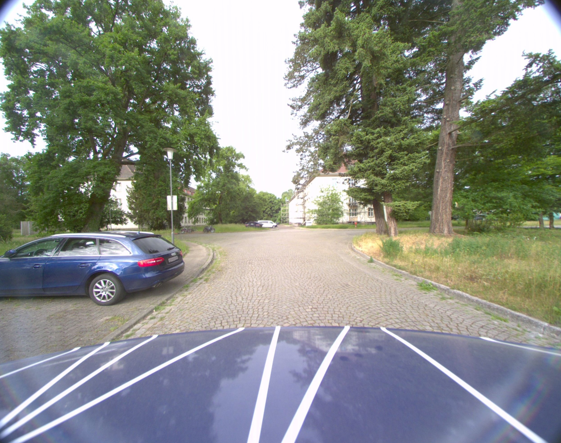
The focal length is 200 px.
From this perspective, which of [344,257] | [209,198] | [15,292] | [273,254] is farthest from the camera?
[209,198]

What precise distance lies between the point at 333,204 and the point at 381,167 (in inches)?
1188

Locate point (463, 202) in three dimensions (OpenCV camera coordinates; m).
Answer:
(9.82, -1.03, 11.10)

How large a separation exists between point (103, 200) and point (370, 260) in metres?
22.5

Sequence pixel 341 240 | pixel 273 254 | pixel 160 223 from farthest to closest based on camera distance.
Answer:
pixel 160 223
pixel 341 240
pixel 273 254

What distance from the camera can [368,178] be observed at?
38.4 ft

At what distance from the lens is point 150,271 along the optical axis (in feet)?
13.7

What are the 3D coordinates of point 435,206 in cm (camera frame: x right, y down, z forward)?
(884, -83, 1182)

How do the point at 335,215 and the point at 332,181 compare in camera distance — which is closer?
the point at 335,215

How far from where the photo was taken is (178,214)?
3803 centimetres

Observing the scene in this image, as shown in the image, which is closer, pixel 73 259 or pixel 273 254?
pixel 73 259

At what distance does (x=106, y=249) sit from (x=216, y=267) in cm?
426

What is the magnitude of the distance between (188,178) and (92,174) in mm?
12372

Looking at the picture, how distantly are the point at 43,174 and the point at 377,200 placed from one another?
28.2 metres

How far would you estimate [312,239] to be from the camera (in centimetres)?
1791

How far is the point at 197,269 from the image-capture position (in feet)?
24.5

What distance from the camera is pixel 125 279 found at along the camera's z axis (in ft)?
13.0

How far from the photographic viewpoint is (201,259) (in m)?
9.49

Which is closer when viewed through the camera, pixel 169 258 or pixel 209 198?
pixel 169 258

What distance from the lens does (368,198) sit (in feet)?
41.1

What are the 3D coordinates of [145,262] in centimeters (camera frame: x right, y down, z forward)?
(-273, 81, 408)

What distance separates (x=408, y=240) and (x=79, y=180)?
22.7m

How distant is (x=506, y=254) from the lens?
21.1 ft
